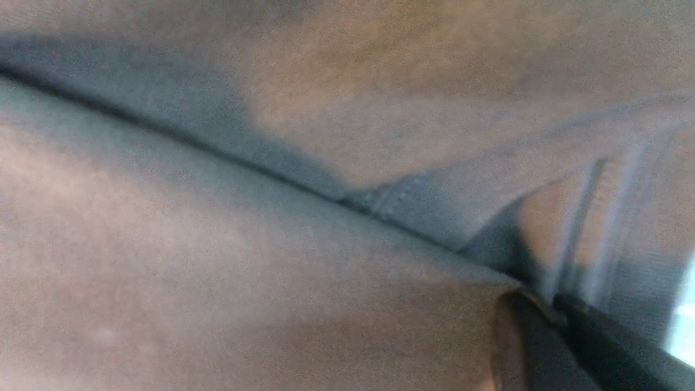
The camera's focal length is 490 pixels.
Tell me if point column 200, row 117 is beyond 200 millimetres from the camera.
Nope
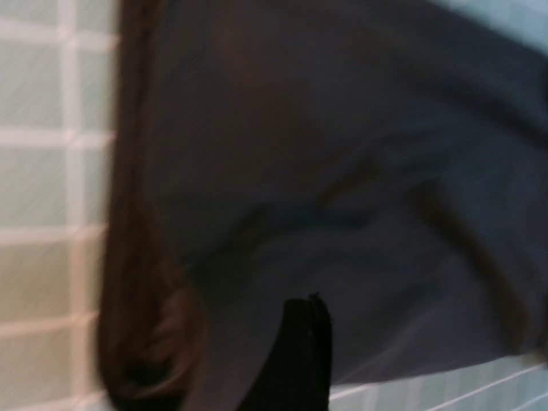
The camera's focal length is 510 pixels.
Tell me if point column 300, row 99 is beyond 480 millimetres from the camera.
Nope
